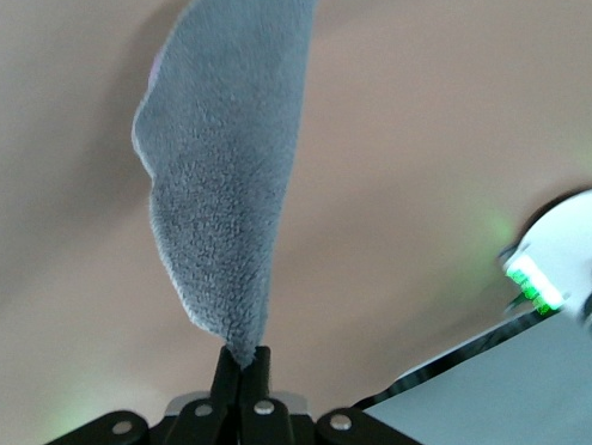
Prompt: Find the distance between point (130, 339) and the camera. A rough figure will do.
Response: It's roughly 0.59m from the lens.

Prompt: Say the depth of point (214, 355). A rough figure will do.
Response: It's about 0.65m away.

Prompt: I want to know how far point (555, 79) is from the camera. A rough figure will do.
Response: Estimated at 0.46m.

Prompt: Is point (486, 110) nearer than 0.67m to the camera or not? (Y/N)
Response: Y.

